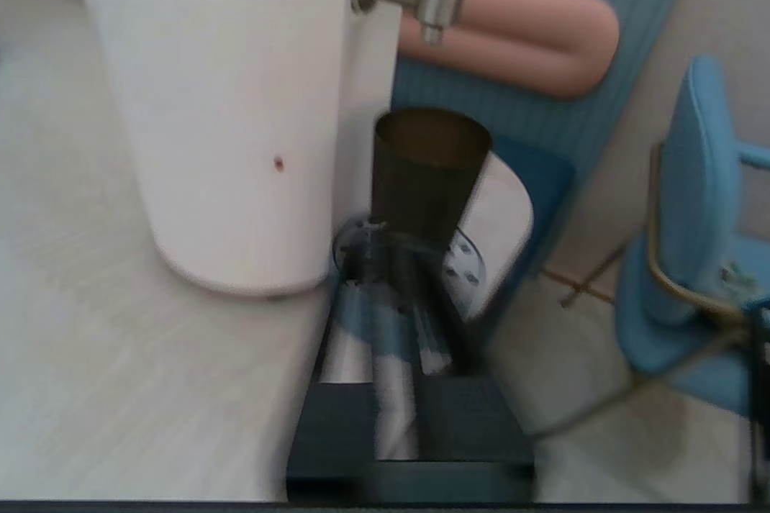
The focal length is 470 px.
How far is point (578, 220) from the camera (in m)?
1.341
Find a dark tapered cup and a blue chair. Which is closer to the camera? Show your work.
Dark tapered cup: at (428, 175), depth ≈ 27.5 cm
Blue chair: at (691, 211), depth ≈ 65.8 cm
Compare the depths: 27.5 < 65.8
Closer to the camera: dark tapered cup
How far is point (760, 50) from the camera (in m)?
0.941
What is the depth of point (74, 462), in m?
0.286
